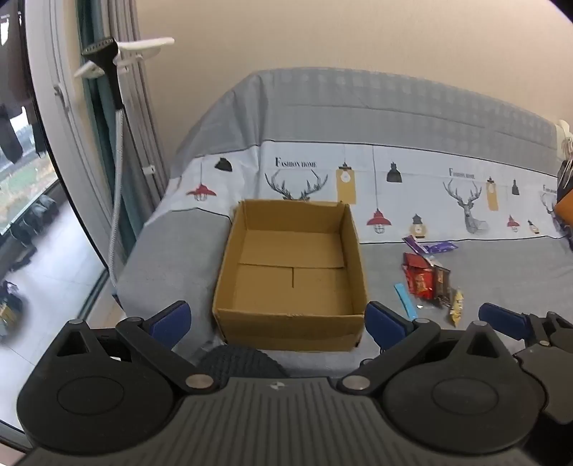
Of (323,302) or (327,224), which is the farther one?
(327,224)

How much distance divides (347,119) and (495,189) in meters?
0.648

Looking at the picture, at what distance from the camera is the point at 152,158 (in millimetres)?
1034

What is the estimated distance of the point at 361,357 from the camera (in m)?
0.500

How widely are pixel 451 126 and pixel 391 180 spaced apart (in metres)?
0.344

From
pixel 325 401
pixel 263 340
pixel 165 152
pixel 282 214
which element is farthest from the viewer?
pixel 165 152

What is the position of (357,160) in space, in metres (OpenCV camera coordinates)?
(0.246, -0.254, 0.801)

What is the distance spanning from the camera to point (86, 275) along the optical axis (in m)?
1.383

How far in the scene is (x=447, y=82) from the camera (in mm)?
777

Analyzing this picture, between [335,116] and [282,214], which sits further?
[335,116]

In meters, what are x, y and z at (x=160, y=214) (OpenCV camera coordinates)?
(-0.318, -0.069, 0.659)

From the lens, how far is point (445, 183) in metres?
0.788

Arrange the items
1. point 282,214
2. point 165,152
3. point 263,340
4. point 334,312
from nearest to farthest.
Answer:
1. point 263,340
2. point 334,312
3. point 282,214
4. point 165,152

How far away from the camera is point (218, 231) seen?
62.0cm

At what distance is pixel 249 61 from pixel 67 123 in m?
0.775

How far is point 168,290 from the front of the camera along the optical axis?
1.491 ft

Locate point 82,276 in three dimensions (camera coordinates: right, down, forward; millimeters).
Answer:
(-1289, 237, 1376)

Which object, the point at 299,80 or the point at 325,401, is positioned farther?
the point at 299,80

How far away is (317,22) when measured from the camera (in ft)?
2.410

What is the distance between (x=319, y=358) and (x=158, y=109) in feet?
3.822

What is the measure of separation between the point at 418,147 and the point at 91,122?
4.000ft

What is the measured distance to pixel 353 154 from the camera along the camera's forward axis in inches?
31.56

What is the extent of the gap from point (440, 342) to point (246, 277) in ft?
1.931
